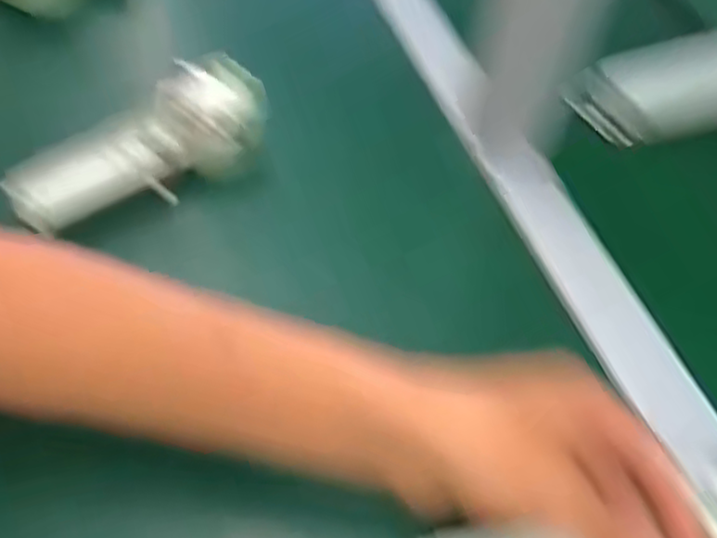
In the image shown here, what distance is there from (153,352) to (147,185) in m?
0.161

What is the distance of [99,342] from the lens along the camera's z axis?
30.7 cm

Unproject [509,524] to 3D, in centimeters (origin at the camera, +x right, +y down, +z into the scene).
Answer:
(6.1, 10.8, 31.7)

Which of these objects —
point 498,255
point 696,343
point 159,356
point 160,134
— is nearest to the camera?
point 159,356

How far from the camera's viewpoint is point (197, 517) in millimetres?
485

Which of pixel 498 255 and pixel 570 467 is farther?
pixel 498 255

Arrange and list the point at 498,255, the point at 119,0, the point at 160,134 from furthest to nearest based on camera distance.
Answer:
the point at 498,255 → the point at 119,0 → the point at 160,134

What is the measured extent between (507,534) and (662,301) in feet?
0.849

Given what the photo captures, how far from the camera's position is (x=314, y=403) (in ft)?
0.984

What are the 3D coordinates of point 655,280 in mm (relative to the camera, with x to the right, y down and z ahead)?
(198, 5, 511)

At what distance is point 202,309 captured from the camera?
298 mm

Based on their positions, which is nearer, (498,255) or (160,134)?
(160,134)

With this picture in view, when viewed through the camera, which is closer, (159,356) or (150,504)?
(159,356)

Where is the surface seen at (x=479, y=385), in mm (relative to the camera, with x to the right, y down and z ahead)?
(48, 48, 305)

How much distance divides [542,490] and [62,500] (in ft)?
1.062

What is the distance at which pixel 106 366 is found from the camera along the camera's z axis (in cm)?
31.1

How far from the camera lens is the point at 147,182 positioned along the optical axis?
1.411 feet

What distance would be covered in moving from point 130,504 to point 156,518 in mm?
21

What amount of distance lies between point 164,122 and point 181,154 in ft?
0.119

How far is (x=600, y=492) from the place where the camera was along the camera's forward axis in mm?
320

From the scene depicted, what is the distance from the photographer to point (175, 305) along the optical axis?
299 mm

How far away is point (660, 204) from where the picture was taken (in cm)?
49.6

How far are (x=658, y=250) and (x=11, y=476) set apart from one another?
46.7 centimetres
